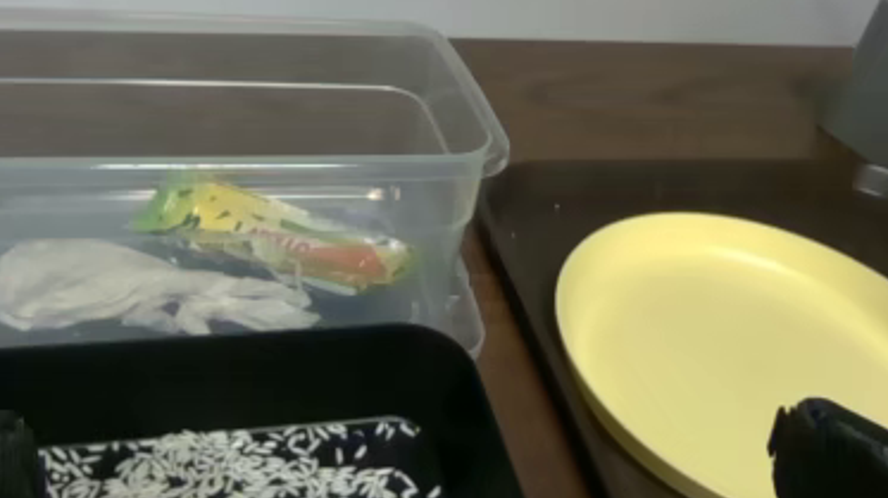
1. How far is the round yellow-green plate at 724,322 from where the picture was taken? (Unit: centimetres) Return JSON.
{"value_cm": 36}
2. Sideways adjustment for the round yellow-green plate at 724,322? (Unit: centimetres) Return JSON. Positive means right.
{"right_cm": 15}
